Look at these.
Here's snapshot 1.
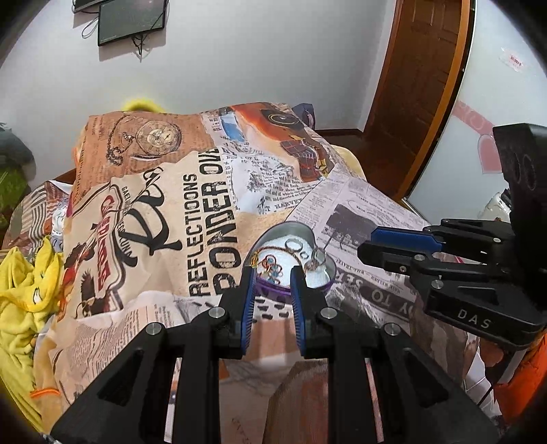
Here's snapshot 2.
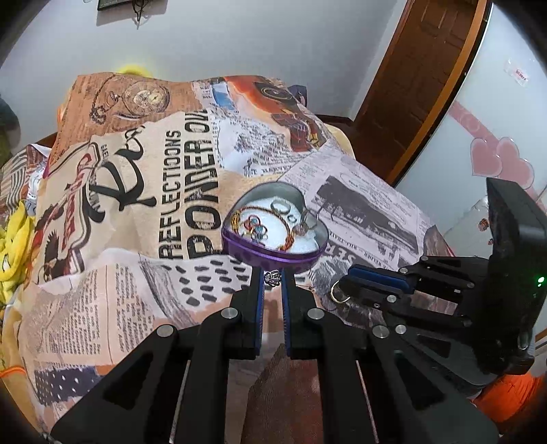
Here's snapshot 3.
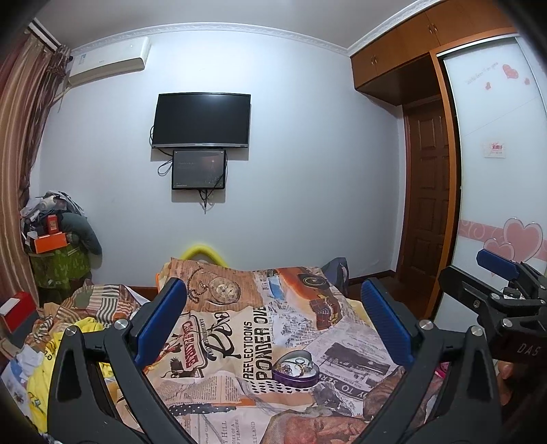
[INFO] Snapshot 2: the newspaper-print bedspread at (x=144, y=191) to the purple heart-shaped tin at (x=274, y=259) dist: 16.7 cm.
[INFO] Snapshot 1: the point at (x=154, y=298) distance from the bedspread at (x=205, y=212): 15.3 cm.
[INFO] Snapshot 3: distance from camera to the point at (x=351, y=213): 189.7 cm.
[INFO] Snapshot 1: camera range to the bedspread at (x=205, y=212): 29.2 cm.
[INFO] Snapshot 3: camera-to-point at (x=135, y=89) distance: 118.1 cm.
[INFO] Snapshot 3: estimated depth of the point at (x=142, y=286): 143.6 cm.
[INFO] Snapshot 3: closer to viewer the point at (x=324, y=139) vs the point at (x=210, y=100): The point at (x=210, y=100).
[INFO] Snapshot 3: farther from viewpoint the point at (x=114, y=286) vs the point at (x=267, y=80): The point at (x=267, y=80).
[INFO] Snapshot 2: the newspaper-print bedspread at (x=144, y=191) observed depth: 20.8 cm.
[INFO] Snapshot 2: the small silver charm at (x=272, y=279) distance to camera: 16.5 cm.
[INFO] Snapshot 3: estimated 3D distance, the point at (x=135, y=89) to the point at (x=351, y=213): 223.1 cm.
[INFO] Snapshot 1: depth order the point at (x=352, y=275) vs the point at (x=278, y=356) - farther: The point at (x=352, y=275).
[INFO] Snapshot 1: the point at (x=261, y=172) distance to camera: 36.5 cm.
